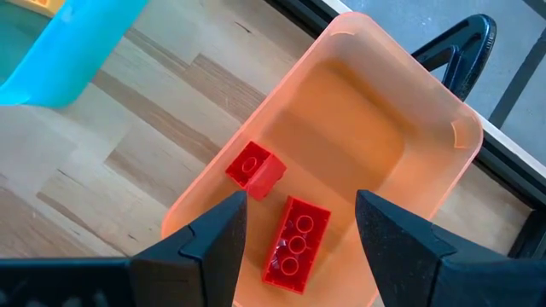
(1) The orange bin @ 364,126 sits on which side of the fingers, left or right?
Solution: Right
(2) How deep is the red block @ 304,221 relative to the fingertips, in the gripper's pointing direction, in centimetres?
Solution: 8 centimetres
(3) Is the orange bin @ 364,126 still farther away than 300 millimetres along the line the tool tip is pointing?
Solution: Nope
